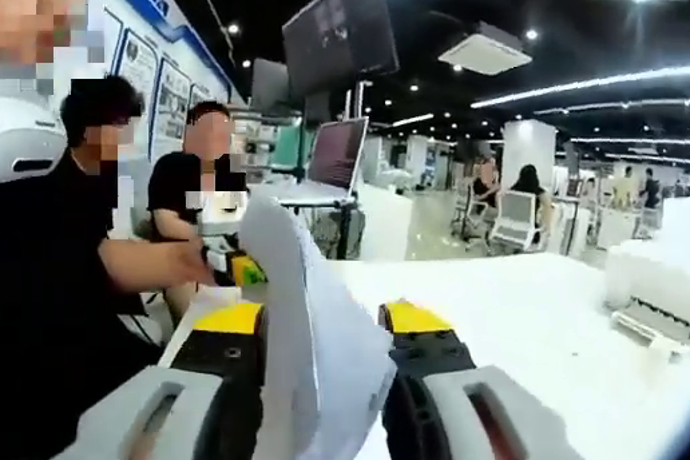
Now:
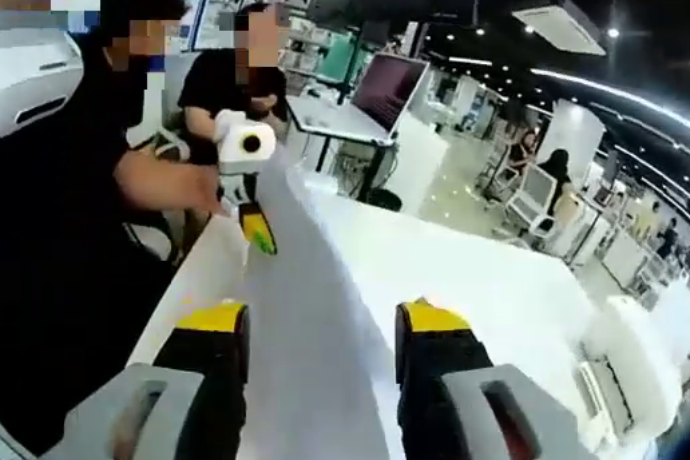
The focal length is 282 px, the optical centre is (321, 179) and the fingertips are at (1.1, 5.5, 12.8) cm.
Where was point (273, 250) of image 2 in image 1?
[263, 279]
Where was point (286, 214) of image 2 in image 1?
[270, 245]
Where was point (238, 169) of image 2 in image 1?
[219, 230]
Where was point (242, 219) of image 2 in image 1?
[230, 264]
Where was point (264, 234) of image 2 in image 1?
[252, 267]
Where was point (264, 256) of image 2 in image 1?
[255, 287]
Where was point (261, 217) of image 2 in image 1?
[247, 257]
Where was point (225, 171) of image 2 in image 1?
[206, 233]
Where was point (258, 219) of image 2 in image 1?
[245, 259]
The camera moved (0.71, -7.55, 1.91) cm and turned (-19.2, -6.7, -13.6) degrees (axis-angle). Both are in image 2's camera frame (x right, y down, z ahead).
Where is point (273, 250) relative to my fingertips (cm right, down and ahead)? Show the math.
In image 1: (263, 279)
Lens distortion: small
Without the rotation = (263, 279) rotated by (19.2, 6.7, 13.6) degrees = (289, 169)
Disparity in y = 169 - 250 = -81 px
Pixels from centre = 169 - 179 = -10 px
Depth = (focal length * move down - pixels from centre * move ahead) / disparity = (282 * (-7.55) - (-10) * 1.91) / (-81) = (-2129.1 - (-19.1)) / (-81) = -2110 / (-81) = 26.0 cm
Right of the camera: about -4.6 cm
Down from the camera: about 6.8 cm
From the fingertips = (right, down, depth) - fingertips = (-4.6, 6.8, 26.0) - (1.1, 5.5, 12.8) = (-5.7, 1.3, 13.2) cm
Between the fingers? no
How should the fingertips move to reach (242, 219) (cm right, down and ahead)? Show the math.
In image 1: (230, 264)
Lens distortion: small
Without the rotation = (230, 264) rotated by (19.2, 6.7, 13.6) degrees = (262, 148)
Disparity in y = 148 - 219 = -71 px
Pixels from centre = 148 - 179 = -31 px
Depth = (focal length * move down - pixels from centre * move ahead) / disparity = (282 * (-7.55) - (-31) * 1.91) / (-71) = (-2129.1 - (-59.21)) / (-71) = -2069.89 / (-71) = 29.2 cm
Right of the camera: about -8.5 cm
Down from the camera: about 4.4 cm
From the fingertips = (right, down, depth) - fingertips = (-8.5, 4.4, 29.2) - (1.1, 5.5, 12.8) = (-9.6, -1.1, 16.4) cm
Between the fingers? no
